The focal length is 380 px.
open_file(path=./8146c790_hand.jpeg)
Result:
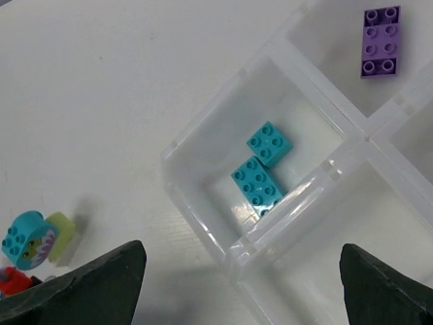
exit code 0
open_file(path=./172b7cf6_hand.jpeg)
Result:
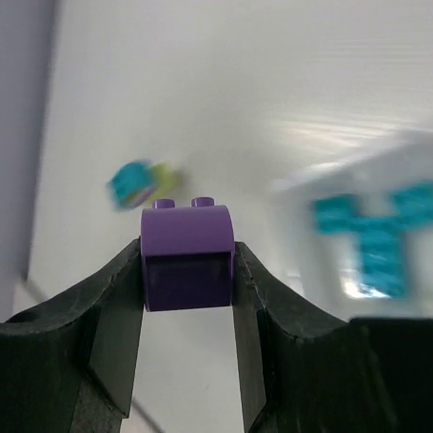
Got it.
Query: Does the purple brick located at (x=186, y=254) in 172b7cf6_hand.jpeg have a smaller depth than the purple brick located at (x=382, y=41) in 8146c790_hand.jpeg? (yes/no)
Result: yes
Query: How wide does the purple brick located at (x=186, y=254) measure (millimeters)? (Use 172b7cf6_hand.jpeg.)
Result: 32mm
